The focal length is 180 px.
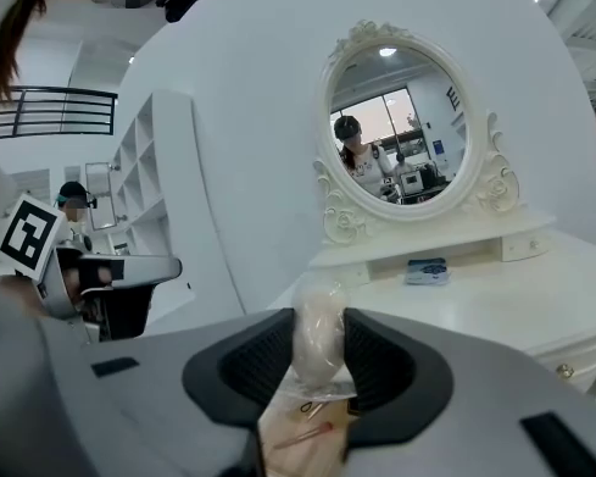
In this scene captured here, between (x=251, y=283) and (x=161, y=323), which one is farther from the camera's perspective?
(x=251, y=283)

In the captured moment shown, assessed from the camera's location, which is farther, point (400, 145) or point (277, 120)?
point (277, 120)

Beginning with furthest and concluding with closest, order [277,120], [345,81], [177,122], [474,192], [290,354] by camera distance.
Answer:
[177,122] → [277,120] → [345,81] → [474,192] → [290,354]

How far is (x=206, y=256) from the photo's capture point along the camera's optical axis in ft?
3.089

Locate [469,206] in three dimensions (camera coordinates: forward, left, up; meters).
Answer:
(0.408, -0.510, 0.083)

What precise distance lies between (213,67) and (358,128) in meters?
0.930

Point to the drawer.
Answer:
(307, 456)

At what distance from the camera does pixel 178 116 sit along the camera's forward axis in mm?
815

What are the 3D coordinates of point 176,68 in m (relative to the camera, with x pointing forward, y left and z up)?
(0.895, 0.933, 1.188)

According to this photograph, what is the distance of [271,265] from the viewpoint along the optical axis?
2.907 feet

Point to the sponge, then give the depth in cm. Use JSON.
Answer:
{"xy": [321, 340], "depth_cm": 10.5}

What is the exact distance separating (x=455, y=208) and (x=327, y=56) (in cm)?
70.8

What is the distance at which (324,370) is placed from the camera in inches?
4.07

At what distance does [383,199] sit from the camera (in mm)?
543

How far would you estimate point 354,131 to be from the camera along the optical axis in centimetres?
54.1

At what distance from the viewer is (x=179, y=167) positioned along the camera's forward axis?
0.837 metres

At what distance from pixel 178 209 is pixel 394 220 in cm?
94.6

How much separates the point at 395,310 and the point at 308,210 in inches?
18.66

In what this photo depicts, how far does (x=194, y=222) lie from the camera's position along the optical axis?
89.9cm
